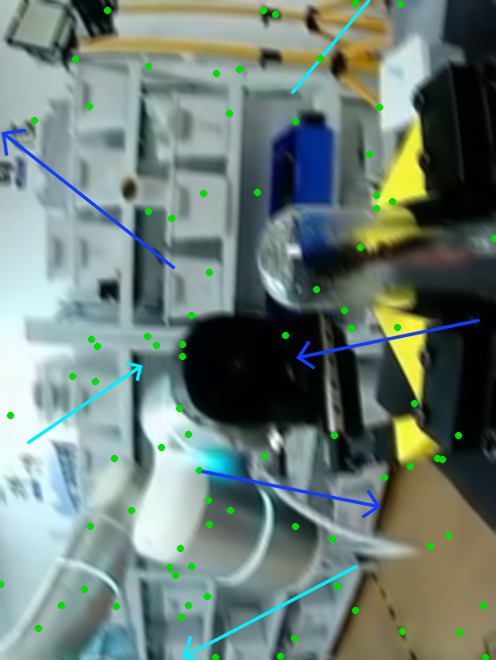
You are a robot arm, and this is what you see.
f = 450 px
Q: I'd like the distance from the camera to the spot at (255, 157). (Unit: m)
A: roughly 2.21m
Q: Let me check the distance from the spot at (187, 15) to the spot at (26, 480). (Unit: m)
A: roughly 2.99m
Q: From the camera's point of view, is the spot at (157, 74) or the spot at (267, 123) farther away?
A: the spot at (267, 123)
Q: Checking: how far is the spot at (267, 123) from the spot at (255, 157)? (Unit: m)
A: roughly 0.20m
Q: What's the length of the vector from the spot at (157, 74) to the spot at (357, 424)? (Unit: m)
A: roughly 2.07m
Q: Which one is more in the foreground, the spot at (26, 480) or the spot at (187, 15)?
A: the spot at (187, 15)
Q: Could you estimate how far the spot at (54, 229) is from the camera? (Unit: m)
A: roughly 1.78m
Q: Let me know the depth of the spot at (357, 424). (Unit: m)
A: roughly 0.26m
